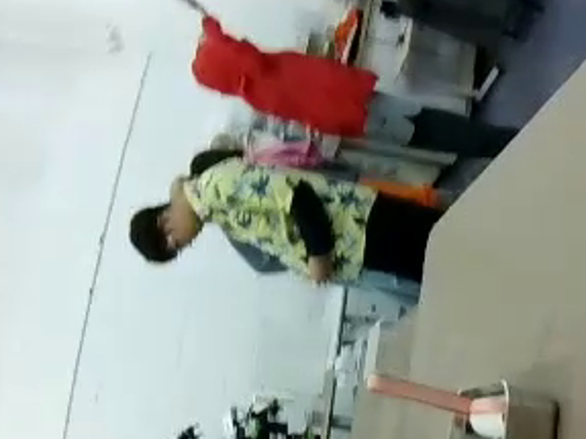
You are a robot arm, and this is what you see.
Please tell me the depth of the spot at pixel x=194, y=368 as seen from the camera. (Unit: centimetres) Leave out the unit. 420.6
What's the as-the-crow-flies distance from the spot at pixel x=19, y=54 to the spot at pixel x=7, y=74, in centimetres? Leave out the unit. 15.8
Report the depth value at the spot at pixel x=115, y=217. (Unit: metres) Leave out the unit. 4.339
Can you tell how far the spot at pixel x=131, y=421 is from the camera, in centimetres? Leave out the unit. 406.6
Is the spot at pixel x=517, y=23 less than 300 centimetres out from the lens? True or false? False.
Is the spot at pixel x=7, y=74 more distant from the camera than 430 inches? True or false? False.
